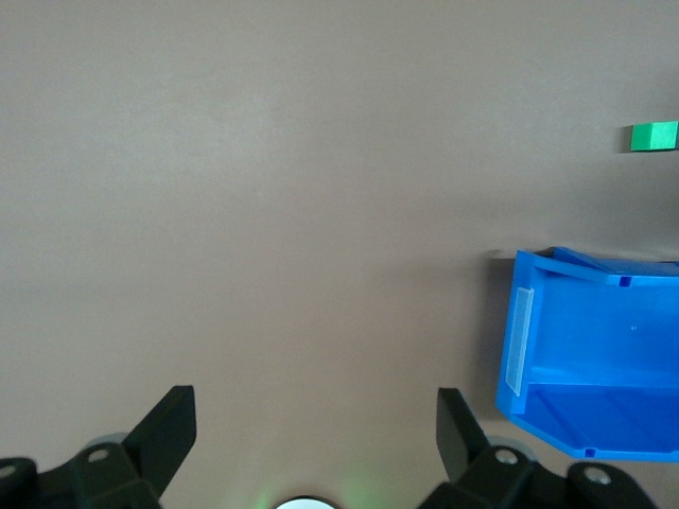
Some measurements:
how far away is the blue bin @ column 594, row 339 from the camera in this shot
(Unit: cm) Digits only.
62.0
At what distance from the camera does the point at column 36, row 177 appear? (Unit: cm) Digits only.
58.8
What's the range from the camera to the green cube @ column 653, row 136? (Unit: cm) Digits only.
52.2
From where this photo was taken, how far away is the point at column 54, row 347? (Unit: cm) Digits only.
64.5
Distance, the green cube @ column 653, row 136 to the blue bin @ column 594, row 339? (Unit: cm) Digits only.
29.7
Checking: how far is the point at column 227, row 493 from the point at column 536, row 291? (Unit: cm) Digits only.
59.6
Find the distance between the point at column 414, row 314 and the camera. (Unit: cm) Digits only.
61.8
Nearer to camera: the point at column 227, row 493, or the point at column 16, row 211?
point at column 16, row 211
